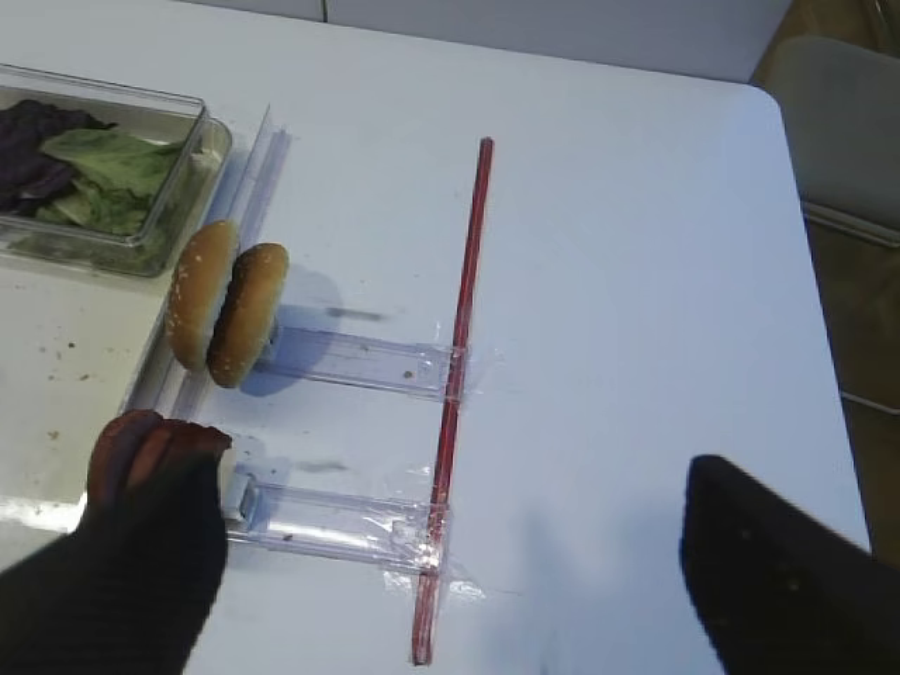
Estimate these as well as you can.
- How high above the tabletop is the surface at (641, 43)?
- approx. 2.7 cm
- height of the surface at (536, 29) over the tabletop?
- approx. 2.5 cm
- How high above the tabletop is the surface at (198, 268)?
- approx. 10.1 cm
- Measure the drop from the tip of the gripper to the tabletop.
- approx. 29.7 cm
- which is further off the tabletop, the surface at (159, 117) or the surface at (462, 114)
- the surface at (159, 117)
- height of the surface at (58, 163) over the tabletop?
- approx. 3.8 cm
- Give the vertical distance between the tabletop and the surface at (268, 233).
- approx. 0.0 cm
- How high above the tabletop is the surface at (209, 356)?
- approx. 5.7 cm
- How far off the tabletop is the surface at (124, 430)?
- approx. 7.3 cm
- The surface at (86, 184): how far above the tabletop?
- approx. 4.0 cm
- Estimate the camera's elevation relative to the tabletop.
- approx. 41.5 cm
